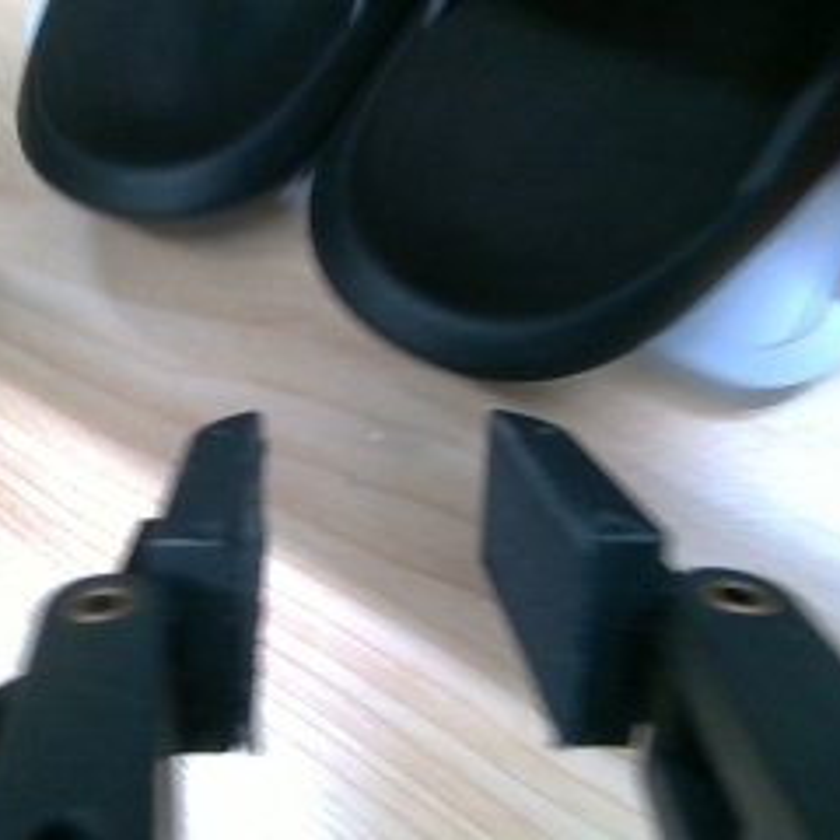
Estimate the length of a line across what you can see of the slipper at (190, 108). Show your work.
Physical size ≈ 8.1 cm
Edge pixels: (19, 108), (341, 108)
Size in pixels = 341 - 19 = 322 px
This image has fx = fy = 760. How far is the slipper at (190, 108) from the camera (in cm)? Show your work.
Depth = focal length × physical size / size in pixels = 760 × 8.1 / 322 = 19.1 cm
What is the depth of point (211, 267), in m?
0.207
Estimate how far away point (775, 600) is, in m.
0.068
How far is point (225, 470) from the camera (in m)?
0.087
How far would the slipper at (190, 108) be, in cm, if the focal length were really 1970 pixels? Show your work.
Depth = focal length × physical size / size in pixels = 1970 × 8.1 / 322 = 49.6 cm
